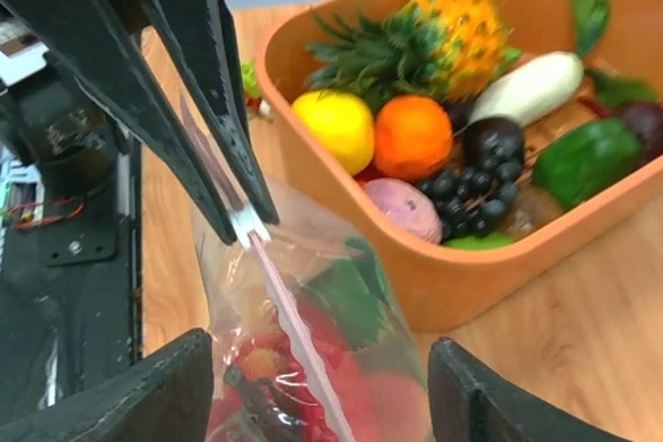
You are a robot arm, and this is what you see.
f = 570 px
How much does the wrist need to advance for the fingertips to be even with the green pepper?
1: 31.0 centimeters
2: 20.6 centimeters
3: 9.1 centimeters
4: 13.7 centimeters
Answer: 1: 31.0 centimeters
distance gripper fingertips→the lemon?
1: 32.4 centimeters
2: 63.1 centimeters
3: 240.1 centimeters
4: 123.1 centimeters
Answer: 1: 32.4 centimeters
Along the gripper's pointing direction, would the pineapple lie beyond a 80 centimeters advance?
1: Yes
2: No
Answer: 2: No
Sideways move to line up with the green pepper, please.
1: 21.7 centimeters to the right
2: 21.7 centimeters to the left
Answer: 1: 21.7 centimeters to the right
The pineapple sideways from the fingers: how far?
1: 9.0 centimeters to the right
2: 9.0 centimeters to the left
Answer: 1: 9.0 centimeters to the right
